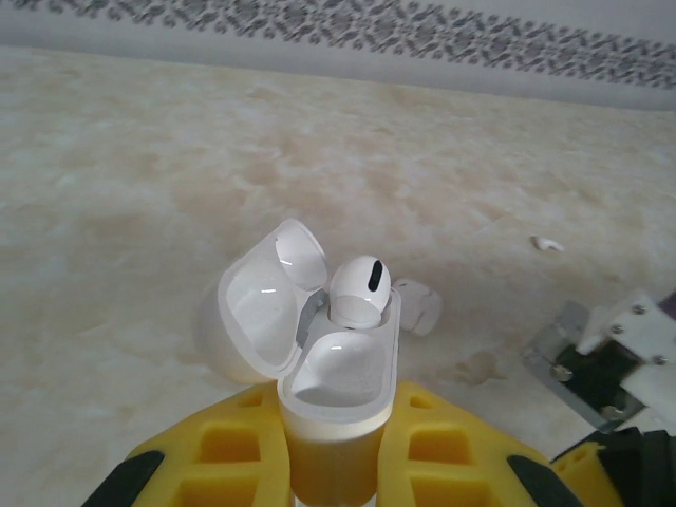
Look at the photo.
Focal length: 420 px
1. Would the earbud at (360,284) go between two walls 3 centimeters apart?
yes
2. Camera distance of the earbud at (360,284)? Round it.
10 centimeters
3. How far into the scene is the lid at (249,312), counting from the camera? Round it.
8 centimeters
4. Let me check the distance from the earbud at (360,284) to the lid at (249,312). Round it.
3 centimeters
